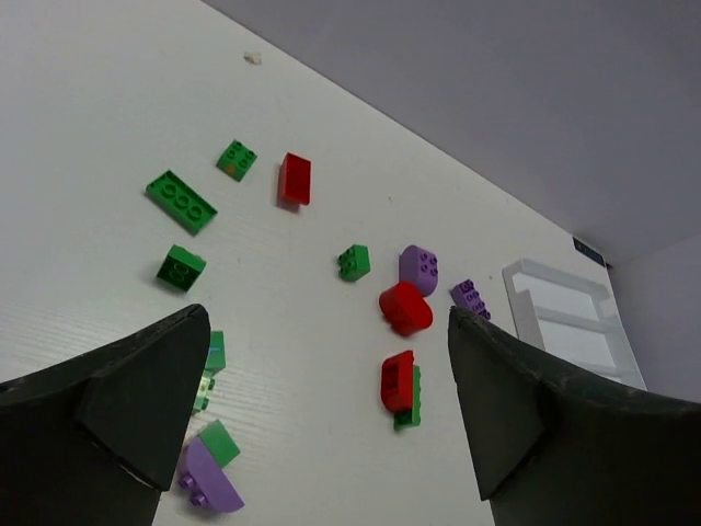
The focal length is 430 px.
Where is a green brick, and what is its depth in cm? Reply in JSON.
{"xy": [169, 192], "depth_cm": 42.0}
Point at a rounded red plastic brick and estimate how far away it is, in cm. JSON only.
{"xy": [405, 307], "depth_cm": 49.7}
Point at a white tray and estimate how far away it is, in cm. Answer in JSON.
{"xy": [555, 304], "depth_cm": 74.0}
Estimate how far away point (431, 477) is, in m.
0.458
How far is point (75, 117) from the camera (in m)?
0.406
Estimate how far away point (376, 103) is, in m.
0.682
